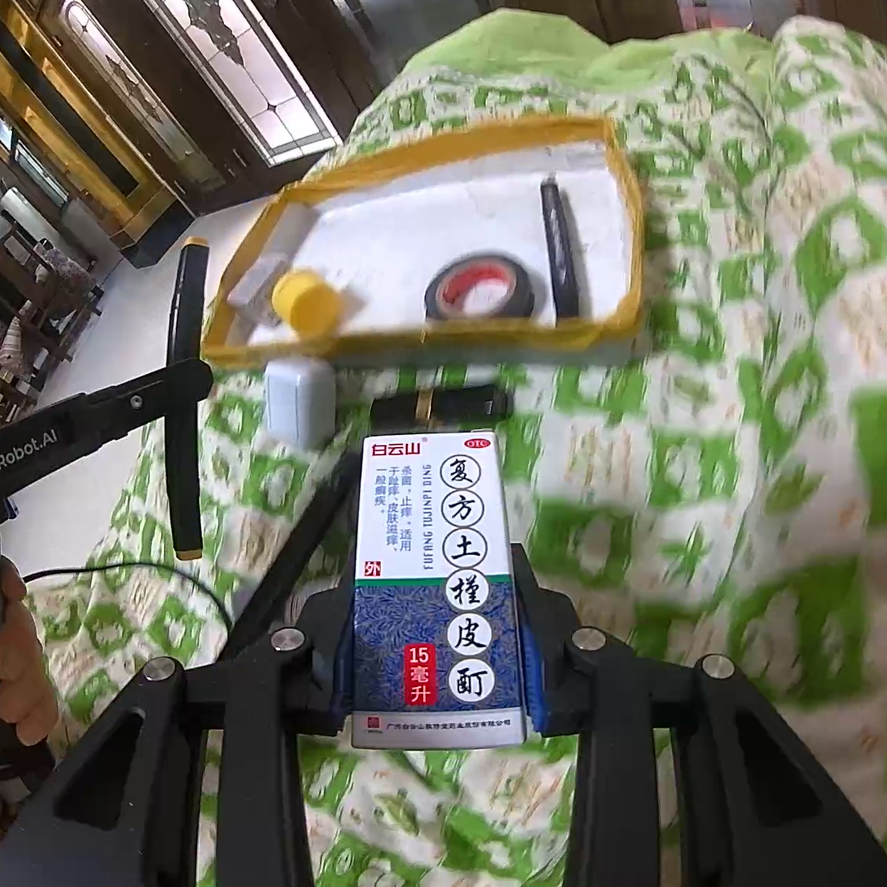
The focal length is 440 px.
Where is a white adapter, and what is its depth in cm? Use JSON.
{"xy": [300, 401], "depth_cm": 23.4}
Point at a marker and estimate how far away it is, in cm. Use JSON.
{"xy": [182, 472], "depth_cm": 16.2}
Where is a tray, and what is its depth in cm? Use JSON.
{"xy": [632, 198], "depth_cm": 19.3}
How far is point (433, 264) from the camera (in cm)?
27.8
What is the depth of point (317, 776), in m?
0.15
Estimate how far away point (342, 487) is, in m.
0.22
